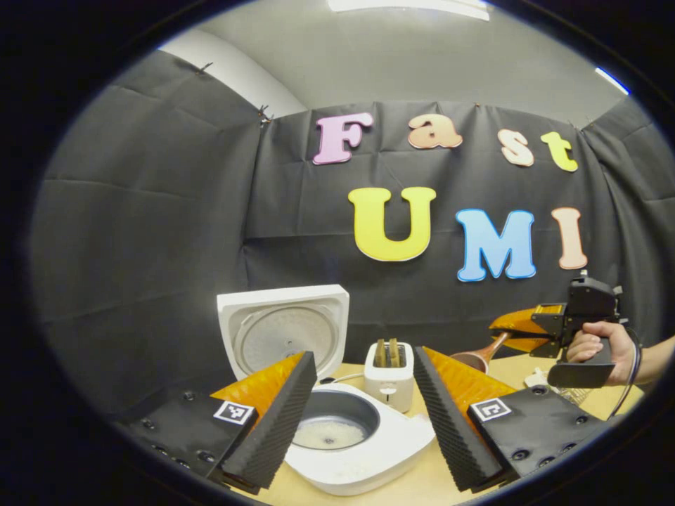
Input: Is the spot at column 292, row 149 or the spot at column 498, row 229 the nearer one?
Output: spot at column 498, row 229
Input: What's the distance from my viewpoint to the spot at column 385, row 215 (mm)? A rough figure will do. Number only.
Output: 886
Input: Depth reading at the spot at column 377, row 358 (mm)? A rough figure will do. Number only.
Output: 554
